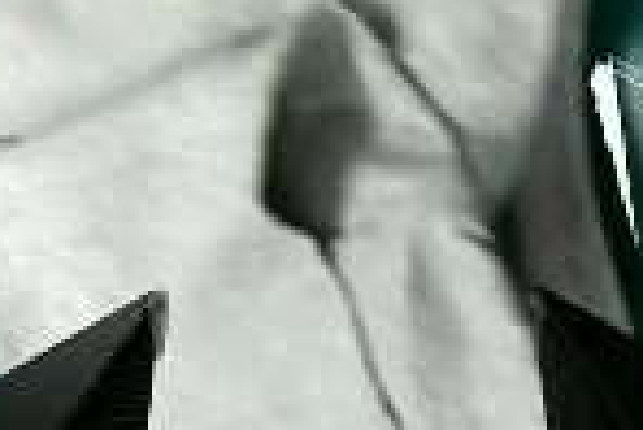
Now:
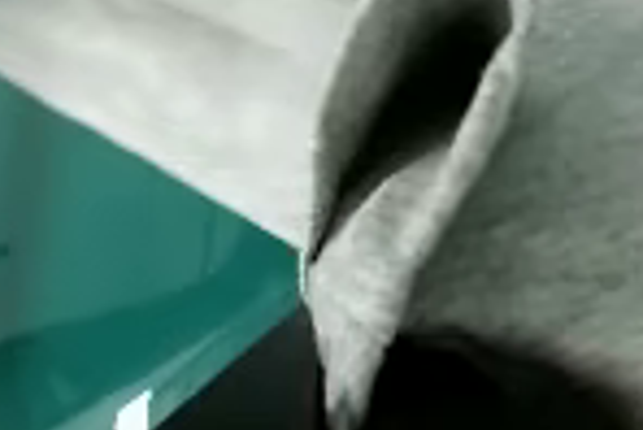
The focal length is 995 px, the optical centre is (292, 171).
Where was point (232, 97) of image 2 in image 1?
out of view
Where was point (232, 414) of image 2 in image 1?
on the gripper
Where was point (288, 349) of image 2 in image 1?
on the gripper
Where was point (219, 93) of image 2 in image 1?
out of view
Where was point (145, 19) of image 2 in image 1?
out of view
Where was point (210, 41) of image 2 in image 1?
out of view
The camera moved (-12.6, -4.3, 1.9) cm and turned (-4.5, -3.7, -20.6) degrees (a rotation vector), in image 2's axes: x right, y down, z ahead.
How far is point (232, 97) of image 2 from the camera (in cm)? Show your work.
Match in image 1: out of view, so can't triangulate
Estimated depth ~ 38.2 cm
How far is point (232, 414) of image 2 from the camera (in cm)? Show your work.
Match in image 1: it moves with the camera, so can't triangulate
Estimated depth ~ 12.0 cm
